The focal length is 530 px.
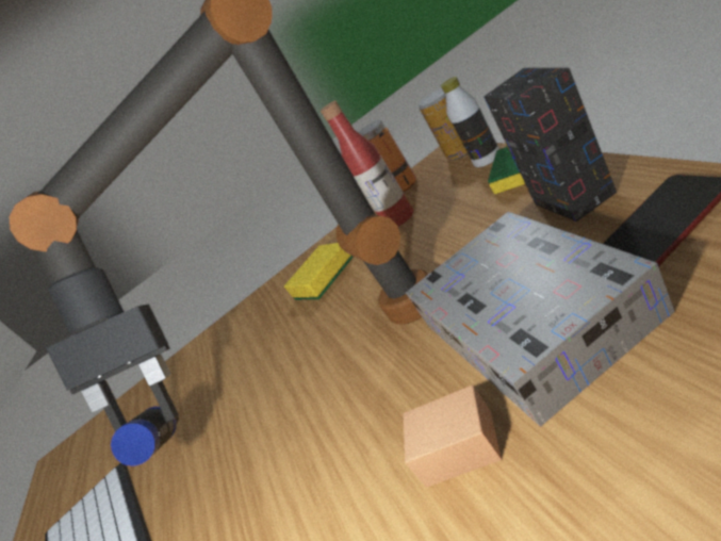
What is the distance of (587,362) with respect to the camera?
1.465 ft

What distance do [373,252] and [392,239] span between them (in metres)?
0.030

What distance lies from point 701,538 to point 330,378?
17.50 inches

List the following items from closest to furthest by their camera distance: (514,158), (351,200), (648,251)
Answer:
(648,251) < (351,200) < (514,158)

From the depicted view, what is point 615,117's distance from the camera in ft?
8.264

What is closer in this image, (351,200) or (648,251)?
(648,251)

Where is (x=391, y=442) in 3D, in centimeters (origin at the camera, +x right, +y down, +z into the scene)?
(3.2, 17.5, 53.8)

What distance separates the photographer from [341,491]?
526 mm

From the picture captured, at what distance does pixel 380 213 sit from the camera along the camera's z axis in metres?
0.926

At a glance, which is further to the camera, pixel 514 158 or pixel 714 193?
pixel 514 158

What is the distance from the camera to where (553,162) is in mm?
612

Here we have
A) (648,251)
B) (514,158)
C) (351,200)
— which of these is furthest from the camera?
(514,158)

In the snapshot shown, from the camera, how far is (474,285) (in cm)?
55.9

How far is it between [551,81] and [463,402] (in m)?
0.363

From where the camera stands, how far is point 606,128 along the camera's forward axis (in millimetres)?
2485

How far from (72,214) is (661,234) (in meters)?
0.617

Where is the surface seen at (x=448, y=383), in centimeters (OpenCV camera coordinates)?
(9.4, 12.0, 55.7)

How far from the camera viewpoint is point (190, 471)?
0.703 m

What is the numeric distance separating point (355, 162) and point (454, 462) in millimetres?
551

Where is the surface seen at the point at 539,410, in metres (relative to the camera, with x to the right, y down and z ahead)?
(0.153, 0.120, 0.445)

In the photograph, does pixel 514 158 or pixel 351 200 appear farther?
pixel 514 158

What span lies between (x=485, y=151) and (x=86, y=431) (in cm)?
87.6

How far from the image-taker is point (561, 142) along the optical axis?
0.606 meters
